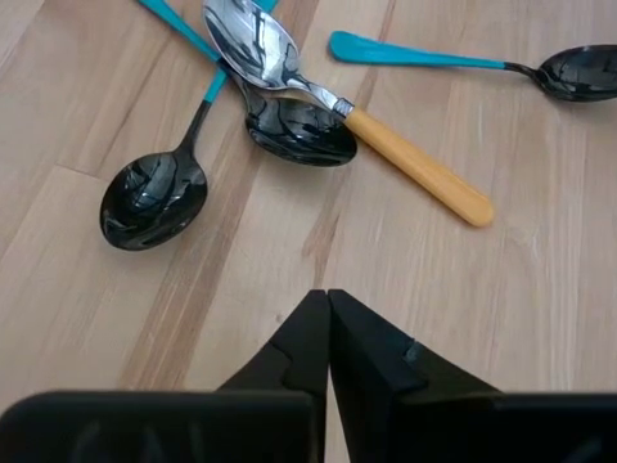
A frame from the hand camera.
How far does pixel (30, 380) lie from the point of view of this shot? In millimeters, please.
163 millimeters
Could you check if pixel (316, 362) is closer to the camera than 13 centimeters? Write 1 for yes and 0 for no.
1
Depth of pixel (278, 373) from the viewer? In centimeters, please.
6.3 centimeters
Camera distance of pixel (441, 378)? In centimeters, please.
6.2 centimeters
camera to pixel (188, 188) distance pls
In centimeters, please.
18.6 centimeters
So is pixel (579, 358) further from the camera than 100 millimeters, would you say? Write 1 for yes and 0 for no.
1
